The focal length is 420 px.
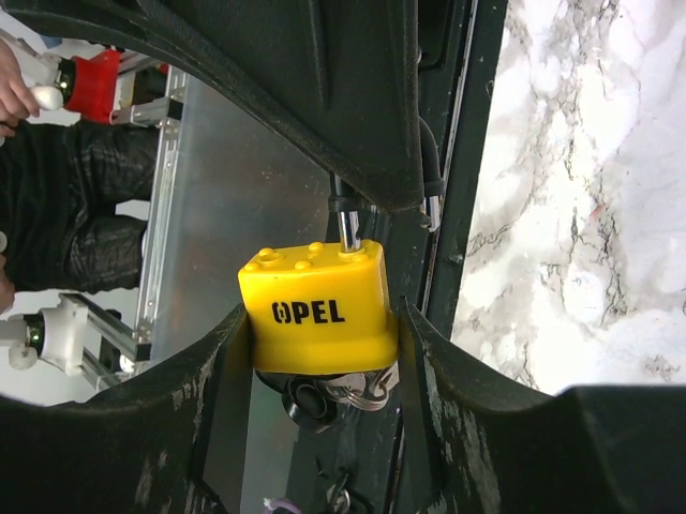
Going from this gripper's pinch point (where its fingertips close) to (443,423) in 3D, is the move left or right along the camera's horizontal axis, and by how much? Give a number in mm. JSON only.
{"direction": "right", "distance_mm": 22}

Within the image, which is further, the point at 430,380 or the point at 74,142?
the point at 74,142

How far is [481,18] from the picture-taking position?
353mm

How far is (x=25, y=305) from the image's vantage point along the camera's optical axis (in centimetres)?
89.5

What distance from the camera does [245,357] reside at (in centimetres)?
11.1

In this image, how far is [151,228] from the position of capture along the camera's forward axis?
73.2cm

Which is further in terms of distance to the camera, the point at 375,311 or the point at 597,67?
the point at 597,67

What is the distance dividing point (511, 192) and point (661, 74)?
0.115 metres

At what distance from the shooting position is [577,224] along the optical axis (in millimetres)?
292

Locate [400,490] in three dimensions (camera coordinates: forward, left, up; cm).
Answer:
(37.9, -5.0, -21.1)

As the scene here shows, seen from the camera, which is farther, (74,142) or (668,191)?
(74,142)

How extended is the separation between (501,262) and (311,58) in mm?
267

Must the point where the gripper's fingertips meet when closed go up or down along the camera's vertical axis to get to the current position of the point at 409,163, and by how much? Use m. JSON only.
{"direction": "up", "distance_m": 0.045}

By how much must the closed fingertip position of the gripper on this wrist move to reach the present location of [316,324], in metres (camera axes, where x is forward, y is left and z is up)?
(-0.024, 0.003, 0.000)

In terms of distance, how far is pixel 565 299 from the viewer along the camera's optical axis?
29.4cm

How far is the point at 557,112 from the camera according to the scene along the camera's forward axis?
0.305m

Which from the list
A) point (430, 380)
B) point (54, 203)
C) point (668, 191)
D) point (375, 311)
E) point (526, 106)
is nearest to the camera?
point (430, 380)

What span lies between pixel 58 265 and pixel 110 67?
418 millimetres

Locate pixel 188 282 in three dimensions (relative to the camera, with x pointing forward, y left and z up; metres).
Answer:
(0.659, 0.247, -0.036)

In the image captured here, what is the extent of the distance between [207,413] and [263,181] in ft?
1.586

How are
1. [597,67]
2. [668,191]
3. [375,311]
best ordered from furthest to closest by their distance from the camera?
[597,67], [668,191], [375,311]

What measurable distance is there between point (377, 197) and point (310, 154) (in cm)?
2.1

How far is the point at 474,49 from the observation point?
35.6 cm

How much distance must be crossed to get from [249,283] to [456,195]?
273 millimetres

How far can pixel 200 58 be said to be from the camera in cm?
9.3

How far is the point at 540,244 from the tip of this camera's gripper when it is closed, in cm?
22.0

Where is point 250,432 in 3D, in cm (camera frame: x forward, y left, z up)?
(11.4, 2.6, -4.7)
